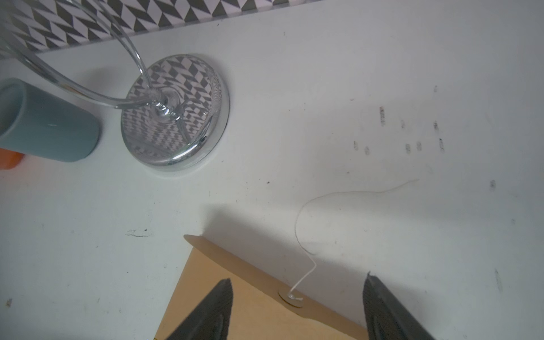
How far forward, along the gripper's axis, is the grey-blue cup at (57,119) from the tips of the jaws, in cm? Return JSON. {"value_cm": 17.4}
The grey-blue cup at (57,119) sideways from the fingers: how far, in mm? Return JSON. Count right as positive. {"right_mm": -281}
